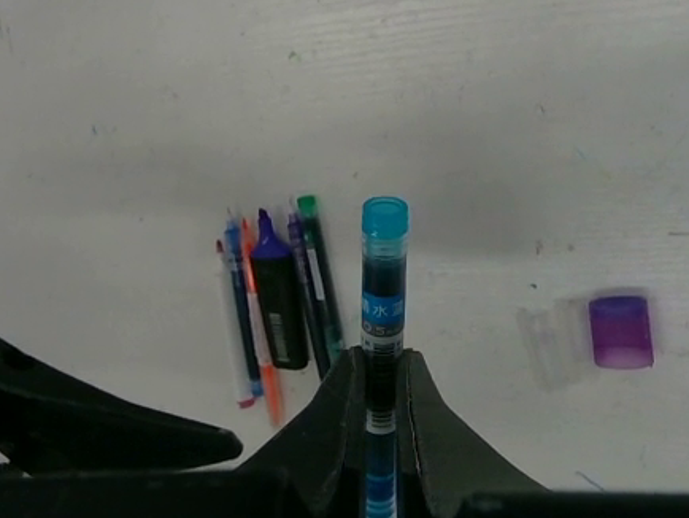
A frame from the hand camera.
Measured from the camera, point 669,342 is 28.3 centimeters away.
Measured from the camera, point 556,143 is 28.0 centimeters away.
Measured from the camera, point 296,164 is 34.8 centimeters away.
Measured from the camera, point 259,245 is 36.3 centimeters away.
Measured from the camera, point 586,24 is 25.8 centimeters away.
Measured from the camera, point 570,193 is 28.3 centimeters away.
